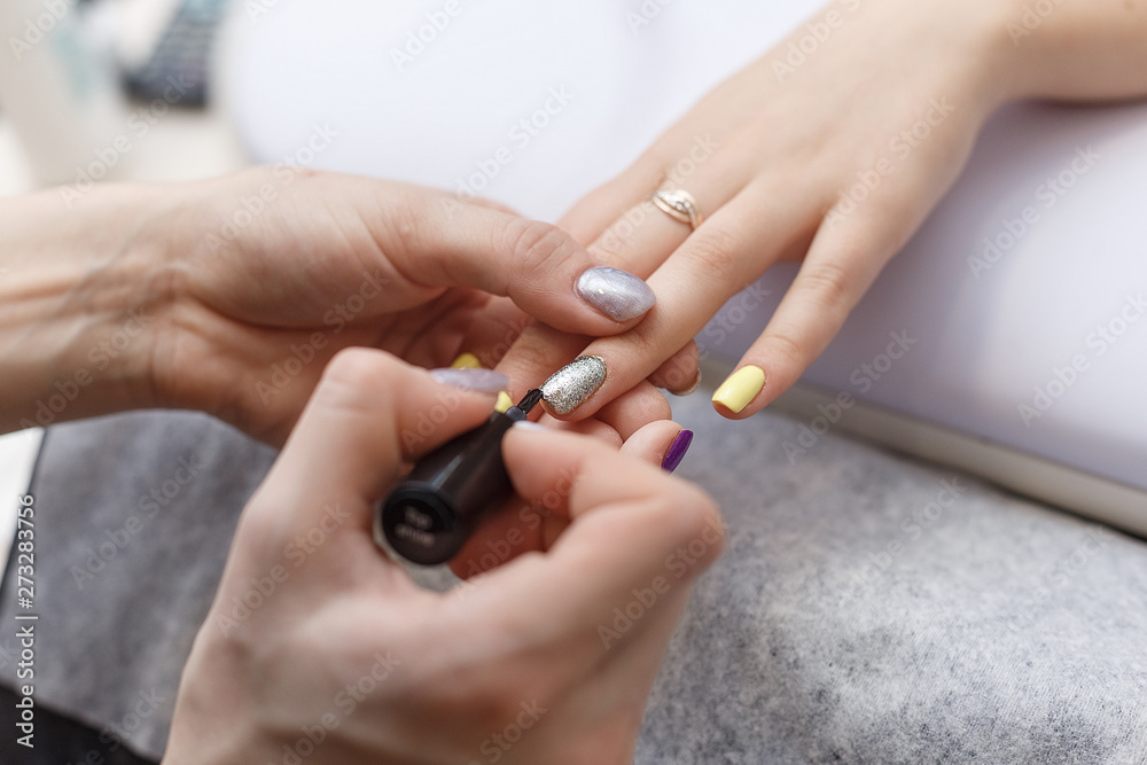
I'd like to know the width of the polish applicator brush. In inches, please. Reply in plain English.
Answer: Somewhere near 0.7 in.
